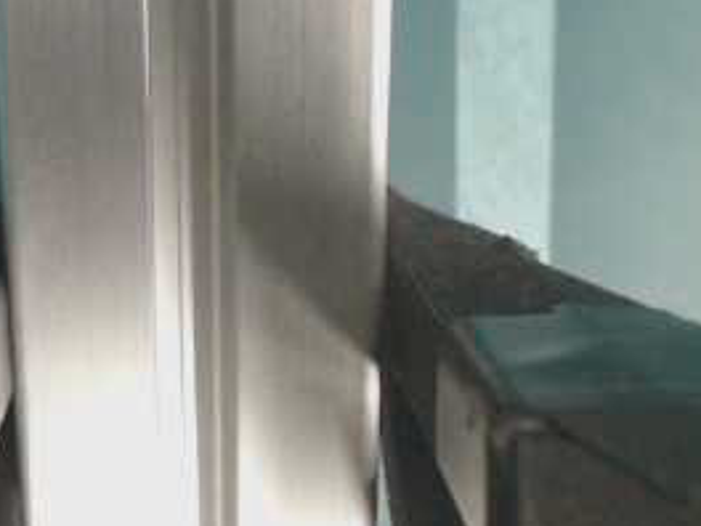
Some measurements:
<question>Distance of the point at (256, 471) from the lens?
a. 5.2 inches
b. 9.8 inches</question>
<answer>a. 5.2 inches</answer>
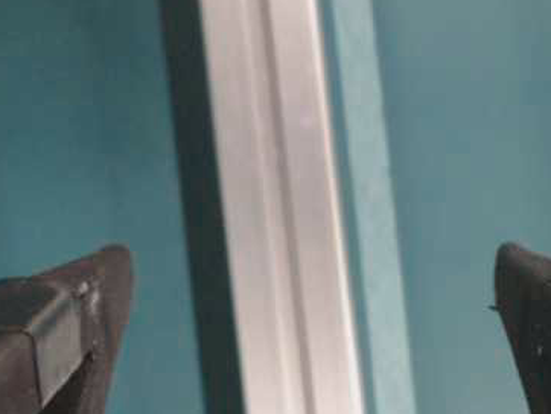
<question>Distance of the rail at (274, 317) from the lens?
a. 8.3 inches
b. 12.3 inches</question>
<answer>b. 12.3 inches</answer>
